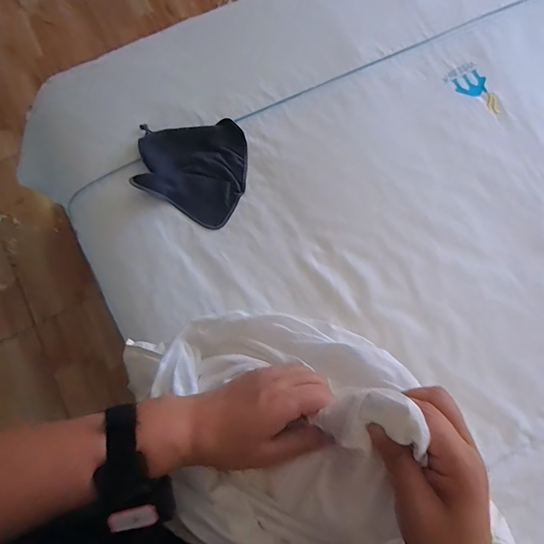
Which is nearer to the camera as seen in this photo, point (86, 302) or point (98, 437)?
point (98, 437)

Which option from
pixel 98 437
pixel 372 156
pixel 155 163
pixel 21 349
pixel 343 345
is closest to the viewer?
pixel 98 437

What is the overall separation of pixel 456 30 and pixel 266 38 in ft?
1.53

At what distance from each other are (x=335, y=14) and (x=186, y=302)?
76.0 centimetres

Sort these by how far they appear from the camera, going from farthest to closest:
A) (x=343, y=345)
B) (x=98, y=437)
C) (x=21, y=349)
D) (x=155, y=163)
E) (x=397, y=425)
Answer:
(x=21, y=349) > (x=155, y=163) > (x=343, y=345) > (x=98, y=437) > (x=397, y=425)

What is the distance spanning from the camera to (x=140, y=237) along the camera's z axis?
0.84m

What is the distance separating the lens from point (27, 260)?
1.49 m

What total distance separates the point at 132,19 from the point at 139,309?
4.403 feet

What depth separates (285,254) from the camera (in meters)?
0.85

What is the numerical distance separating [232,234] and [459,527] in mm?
667

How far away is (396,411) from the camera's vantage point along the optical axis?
28.2 centimetres

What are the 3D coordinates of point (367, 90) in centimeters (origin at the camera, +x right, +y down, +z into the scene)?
(22.2, -41.9, 92.3)

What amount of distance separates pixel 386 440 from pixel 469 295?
24.37 inches

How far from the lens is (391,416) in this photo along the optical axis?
28.4 cm

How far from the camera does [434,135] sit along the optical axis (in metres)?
0.90

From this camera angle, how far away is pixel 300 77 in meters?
0.92

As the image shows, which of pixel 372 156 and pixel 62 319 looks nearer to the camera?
pixel 372 156

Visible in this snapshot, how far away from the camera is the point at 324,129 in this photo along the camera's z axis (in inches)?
35.86

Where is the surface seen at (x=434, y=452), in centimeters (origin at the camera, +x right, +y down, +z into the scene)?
(11.0, 12.2, 27.9)

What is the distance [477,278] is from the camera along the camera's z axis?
2.702ft

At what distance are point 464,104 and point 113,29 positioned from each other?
1.39m

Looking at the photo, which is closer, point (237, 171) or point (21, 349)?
point (237, 171)

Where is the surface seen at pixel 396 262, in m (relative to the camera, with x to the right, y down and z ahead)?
(0.259, -0.021, 0.845)
